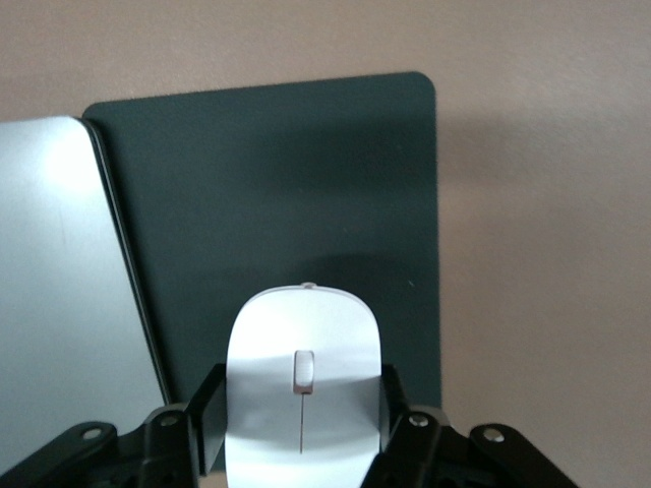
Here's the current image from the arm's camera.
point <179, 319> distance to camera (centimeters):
20.0
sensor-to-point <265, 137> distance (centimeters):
18.0
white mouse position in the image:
<302, 376>
